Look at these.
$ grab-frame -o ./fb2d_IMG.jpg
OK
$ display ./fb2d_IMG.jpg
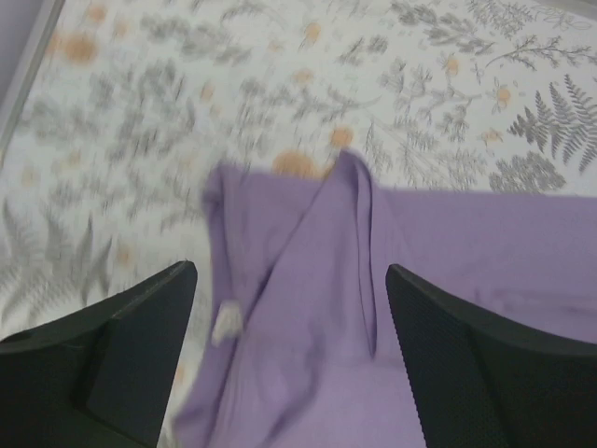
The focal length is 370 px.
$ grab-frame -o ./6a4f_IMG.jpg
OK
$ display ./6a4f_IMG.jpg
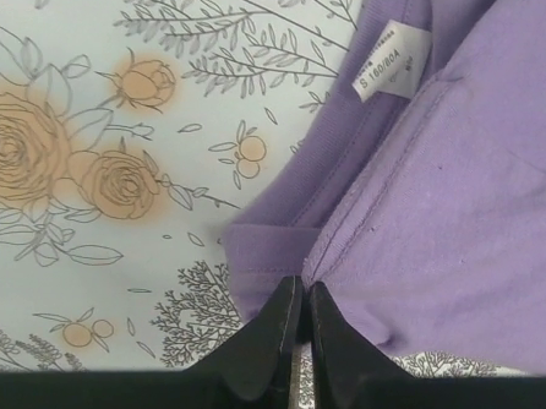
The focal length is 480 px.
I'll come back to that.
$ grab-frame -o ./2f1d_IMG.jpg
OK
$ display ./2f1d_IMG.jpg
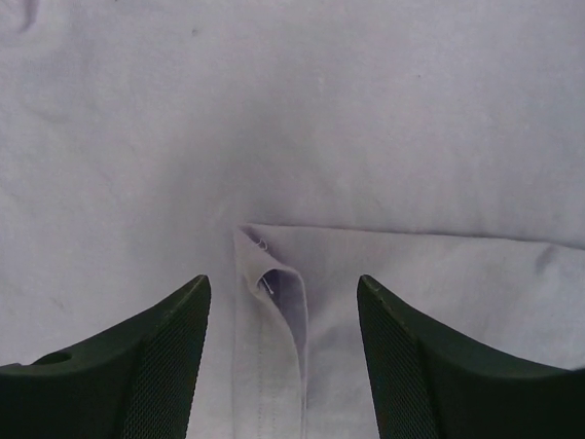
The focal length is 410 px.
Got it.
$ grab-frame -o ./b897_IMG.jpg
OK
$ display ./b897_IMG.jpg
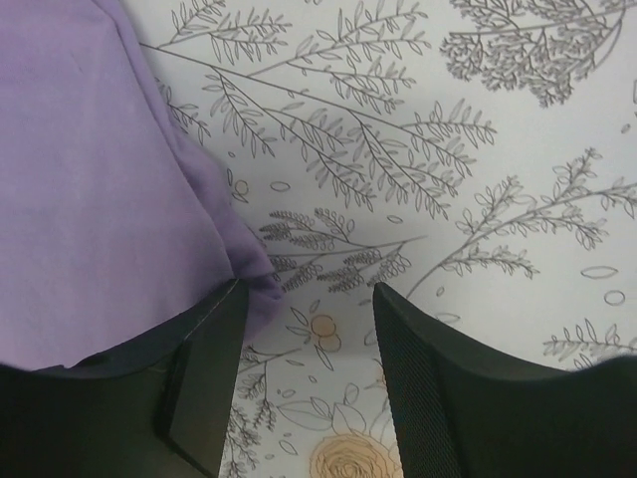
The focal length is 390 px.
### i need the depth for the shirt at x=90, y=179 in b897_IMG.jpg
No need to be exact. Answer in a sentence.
From where the picture was taken, the shirt at x=90, y=179 in b897_IMG.jpg is about 6 inches away.

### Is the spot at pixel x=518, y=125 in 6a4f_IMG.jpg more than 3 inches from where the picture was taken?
Yes

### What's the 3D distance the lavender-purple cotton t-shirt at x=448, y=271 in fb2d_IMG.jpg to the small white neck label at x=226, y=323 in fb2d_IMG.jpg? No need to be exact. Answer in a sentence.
The distance separating the lavender-purple cotton t-shirt at x=448, y=271 in fb2d_IMG.jpg and the small white neck label at x=226, y=323 in fb2d_IMG.jpg is roughly 8 inches.

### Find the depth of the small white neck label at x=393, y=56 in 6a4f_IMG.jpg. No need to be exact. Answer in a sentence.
The range from the camera to the small white neck label at x=393, y=56 in 6a4f_IMG.jpg is 7 inches.

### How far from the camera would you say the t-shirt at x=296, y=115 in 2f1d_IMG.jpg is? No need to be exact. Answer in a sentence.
The range from the camera to the t-shirt at x=296, y=115 in 2f1d_IMG.jpg is 7 inches.

